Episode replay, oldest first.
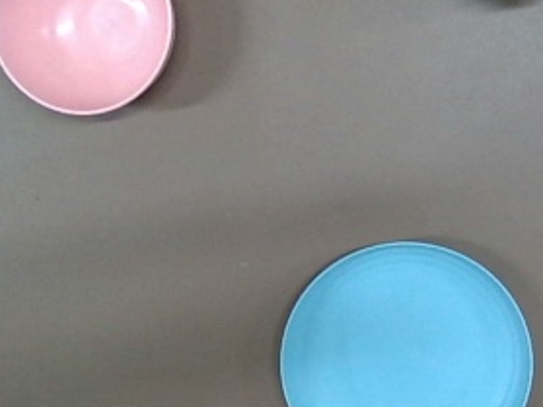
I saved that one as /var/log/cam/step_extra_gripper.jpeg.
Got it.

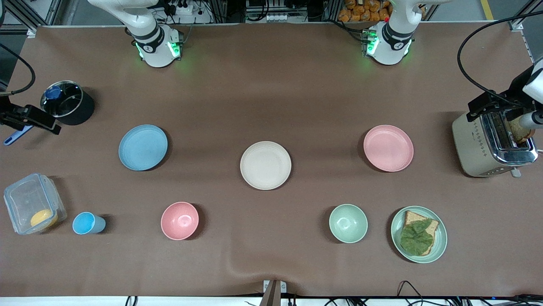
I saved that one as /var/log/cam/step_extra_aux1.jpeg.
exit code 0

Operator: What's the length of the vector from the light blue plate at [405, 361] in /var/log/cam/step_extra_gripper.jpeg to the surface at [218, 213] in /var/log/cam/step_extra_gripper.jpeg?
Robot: I get 194 mm.
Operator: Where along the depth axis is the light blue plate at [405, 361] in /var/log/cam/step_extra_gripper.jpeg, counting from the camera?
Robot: 607 mm, roughly.
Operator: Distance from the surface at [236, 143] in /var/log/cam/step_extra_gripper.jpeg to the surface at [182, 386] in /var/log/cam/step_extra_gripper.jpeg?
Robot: It's about 209 mm.
